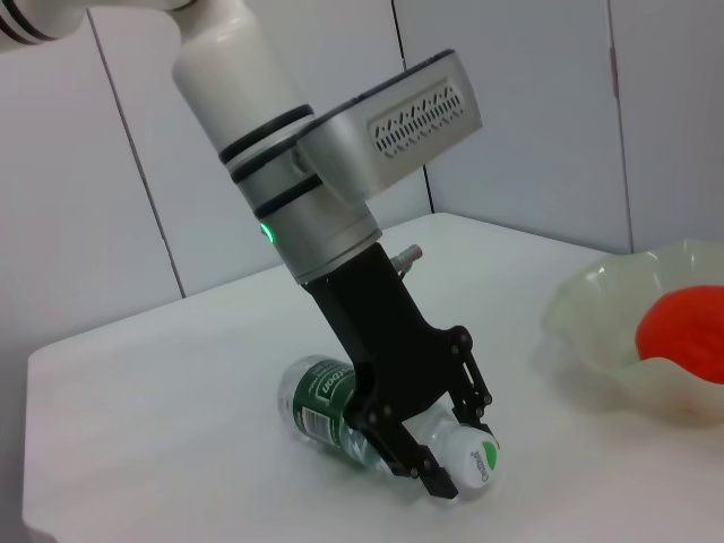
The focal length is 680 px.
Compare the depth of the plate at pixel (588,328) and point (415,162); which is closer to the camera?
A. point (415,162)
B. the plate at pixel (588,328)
A
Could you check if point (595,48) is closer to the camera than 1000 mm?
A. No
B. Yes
B
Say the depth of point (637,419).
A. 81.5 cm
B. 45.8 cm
B
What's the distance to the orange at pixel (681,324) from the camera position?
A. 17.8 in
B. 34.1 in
A
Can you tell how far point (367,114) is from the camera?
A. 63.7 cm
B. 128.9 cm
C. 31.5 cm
C
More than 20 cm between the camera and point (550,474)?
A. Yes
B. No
A
